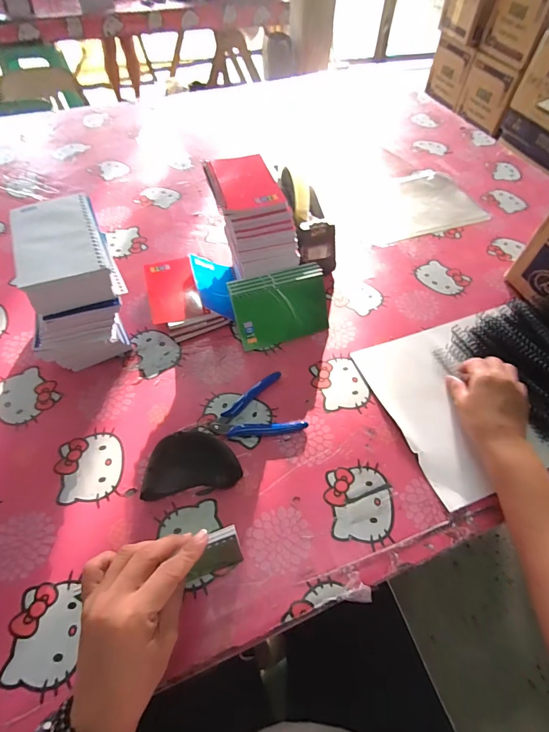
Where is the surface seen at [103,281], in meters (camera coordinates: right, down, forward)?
(-0.179, -0.089, 0.383)

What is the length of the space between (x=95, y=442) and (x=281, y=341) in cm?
26.9

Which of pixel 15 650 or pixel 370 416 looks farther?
pixel 370 416

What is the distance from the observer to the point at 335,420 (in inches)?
17.91

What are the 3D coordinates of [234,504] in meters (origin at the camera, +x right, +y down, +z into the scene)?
(-0.044, 0.152, 0.400)

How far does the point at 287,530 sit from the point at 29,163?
0.905 m

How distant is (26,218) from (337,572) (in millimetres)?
492

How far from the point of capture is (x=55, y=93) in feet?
6.573

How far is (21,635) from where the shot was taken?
0.332 metres

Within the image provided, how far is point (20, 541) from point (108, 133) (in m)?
0.895

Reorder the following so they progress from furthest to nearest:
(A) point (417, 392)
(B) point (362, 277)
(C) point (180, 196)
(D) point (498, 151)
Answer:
(D) point (498, 151), (C) point (180, 196), (B) point (362, 277), (A) point (417, 392)

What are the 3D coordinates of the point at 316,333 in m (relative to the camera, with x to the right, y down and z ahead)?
(0.061, -0.047, 0.532)

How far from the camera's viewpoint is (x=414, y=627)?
105.8 centimetres

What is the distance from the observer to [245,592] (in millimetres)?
356

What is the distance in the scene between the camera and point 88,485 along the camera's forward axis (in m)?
0.407

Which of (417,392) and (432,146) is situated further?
(432,146)

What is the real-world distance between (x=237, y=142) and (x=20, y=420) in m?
0.759

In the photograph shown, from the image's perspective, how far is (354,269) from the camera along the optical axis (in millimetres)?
608

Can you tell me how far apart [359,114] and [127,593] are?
3.672 feet

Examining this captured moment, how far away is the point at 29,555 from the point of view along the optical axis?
0.369m

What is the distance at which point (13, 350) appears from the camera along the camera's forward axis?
19.90 inches

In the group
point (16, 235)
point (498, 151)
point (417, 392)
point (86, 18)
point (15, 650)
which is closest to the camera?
point (15, 650)

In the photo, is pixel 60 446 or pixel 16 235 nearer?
pixel 16 235
